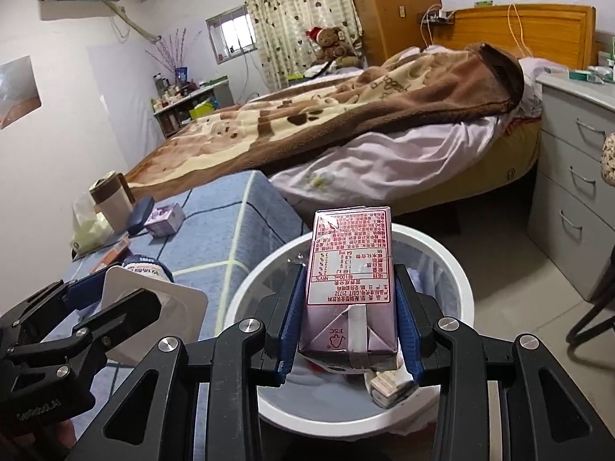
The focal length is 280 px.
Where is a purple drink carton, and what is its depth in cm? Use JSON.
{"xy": [349, 335], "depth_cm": 9.0}
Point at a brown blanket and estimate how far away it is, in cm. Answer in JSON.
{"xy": [269, 134], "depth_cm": 96.7}
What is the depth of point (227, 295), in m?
0.284
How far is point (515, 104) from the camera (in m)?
0.617
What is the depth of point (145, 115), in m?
1.948
